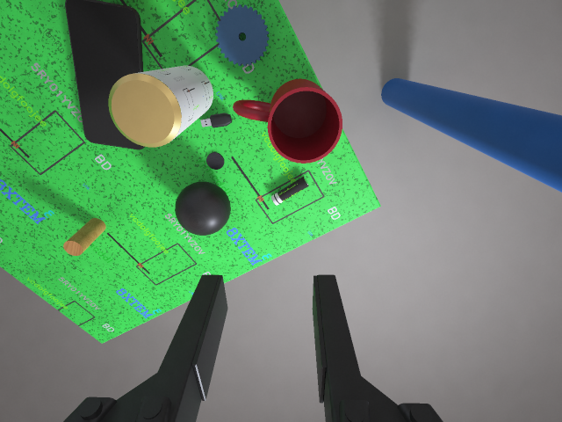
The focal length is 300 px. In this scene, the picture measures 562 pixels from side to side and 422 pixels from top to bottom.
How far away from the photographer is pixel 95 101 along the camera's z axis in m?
0.334

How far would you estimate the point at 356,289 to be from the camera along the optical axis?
144.4cm

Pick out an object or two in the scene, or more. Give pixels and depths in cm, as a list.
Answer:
- mug (298,120): 35.0 cm
- plug (217,120): 34.0 cm
- gear (234,30): 30.1 cm
- phone (103,61): 31.6 cm
- can (159,104): 21.7 cm
- ball (202,208): 33.8 cm

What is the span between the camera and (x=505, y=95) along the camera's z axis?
1.032 meters

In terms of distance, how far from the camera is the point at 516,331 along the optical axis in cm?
159.1

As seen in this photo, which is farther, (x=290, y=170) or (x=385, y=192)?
(x=385, y=192)

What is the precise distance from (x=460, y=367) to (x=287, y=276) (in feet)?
3.993

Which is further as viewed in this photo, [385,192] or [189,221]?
[385,192]

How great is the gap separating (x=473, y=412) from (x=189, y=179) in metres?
2.481

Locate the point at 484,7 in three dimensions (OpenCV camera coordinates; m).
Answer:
(0.620, -0.620, 0.912)

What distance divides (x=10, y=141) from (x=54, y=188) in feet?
0.227

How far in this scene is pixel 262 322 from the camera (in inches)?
60.79

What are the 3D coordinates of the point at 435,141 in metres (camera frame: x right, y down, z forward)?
(0.572, -0.258, 1.105)

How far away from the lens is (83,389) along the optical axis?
5.910 ft

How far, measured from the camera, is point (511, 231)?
129.4 centimetres

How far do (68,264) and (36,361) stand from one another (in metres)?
1.789

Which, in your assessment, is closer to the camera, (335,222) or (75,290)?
(335,222)

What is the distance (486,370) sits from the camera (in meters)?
1.744
